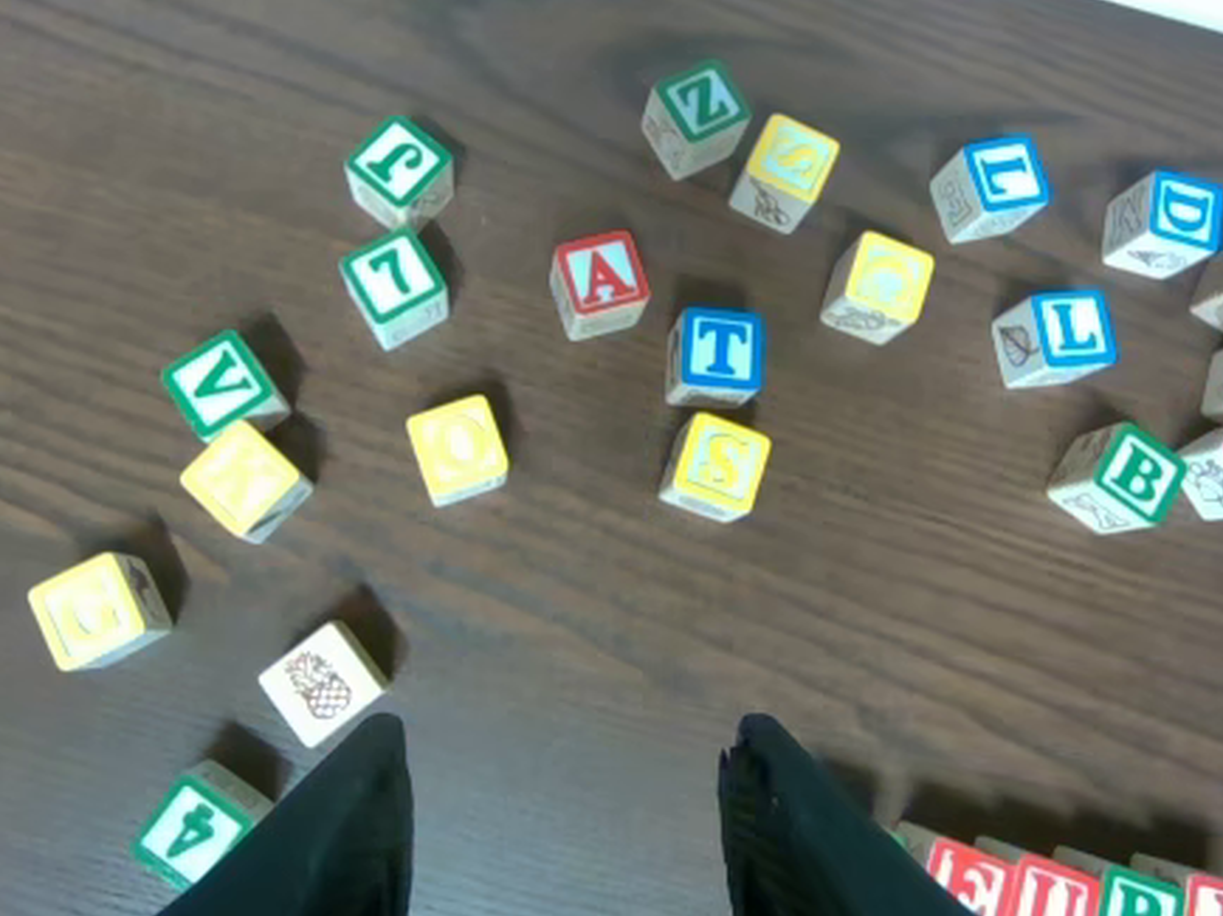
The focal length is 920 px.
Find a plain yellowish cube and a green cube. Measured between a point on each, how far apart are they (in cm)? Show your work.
Plain yellowish cube: pixel (249, 486), depth ≈ 31.4 cm
Green cube: pixel (218, 381), depth ≈ 32.1 cm
Gap in the image plane ≈ 3.9 cm
Depth gap = 32.1 − 31.4 = 0.7 cm
Distance = √(gap in the image plane² + depth gap²) = √(3.9² + 0.7²) = 4.0 cm
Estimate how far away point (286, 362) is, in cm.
35.5
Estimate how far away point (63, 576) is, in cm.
30.3
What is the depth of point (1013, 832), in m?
0.342
